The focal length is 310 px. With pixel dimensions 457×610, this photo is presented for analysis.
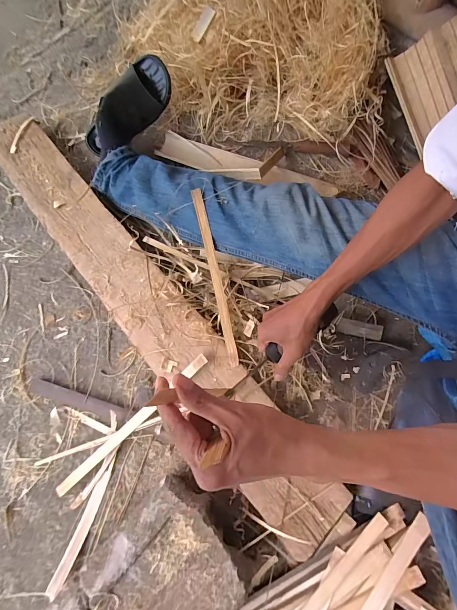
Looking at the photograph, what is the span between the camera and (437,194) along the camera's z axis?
1.020ft

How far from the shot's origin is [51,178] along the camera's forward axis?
73.5 centimetres

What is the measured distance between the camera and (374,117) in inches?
22.79

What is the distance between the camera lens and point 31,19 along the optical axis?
39.31 inches

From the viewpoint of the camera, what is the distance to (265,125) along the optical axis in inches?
27.88

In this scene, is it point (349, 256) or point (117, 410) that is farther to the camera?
point (117, 410)

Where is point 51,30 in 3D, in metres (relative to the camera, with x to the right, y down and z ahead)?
(-0.537, -0.862, 0.968)

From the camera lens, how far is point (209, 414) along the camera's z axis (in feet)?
0.95

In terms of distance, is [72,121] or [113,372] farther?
[72,121]

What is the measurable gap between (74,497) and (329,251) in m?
0.63

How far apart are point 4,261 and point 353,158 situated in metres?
0.82

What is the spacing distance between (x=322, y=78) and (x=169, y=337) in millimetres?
616

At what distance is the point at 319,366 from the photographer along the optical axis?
602 mm

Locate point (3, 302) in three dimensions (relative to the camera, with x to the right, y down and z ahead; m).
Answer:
(-0.468, -0.019, 0.772)

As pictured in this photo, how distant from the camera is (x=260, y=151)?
2.346ft

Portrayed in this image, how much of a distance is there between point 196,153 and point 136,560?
74.9 cm

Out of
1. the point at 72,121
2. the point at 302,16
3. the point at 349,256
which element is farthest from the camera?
the point at 72,121

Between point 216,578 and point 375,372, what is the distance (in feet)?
1.27

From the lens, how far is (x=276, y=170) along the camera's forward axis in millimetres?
677

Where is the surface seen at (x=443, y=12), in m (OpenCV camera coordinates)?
(0.429, -0.586, 0.492)

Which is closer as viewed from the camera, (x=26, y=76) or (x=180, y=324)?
(x=180, y=324)

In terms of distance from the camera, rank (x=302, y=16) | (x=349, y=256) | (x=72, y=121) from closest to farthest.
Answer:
1. (x=349, y=256)
2. (x=302, y=16)
3. (x=72, y=121)

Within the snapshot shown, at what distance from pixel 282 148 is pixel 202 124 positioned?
213 mm
